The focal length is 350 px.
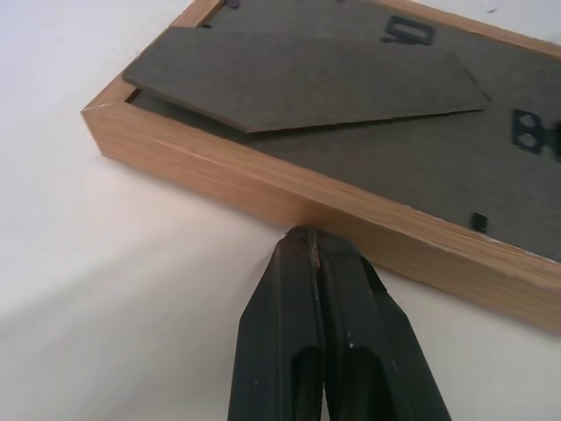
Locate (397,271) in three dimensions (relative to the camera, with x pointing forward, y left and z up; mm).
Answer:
(100, -34, -17)

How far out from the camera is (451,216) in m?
0.095

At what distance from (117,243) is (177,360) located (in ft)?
0.129

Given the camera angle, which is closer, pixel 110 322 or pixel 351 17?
pixel 110 322

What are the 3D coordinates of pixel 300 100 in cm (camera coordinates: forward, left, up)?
(10.6, -0.6, 3.4)

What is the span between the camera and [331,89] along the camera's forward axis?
0.111m

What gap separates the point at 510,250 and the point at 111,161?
124 mm

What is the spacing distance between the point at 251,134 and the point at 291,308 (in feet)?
0.187

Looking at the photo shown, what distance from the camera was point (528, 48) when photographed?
0.145 meters

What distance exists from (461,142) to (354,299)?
3.03 inches

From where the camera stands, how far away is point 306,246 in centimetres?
8.1

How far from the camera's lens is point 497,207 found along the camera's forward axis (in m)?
0.099

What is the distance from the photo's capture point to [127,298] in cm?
9.7

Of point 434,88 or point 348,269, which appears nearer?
point 348,269

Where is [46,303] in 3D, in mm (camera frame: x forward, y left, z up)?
(95, 65, -26)

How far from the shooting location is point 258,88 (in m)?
0.105

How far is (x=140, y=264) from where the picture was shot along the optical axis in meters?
0.101

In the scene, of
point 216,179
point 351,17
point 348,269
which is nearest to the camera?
point 348,269

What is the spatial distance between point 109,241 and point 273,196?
2.07 inches

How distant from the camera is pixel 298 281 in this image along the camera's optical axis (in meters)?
0.068

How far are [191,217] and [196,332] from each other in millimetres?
35

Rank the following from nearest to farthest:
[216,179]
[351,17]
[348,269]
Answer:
[348,269], [216,179], [351,17]

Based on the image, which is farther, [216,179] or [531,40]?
[531,40]
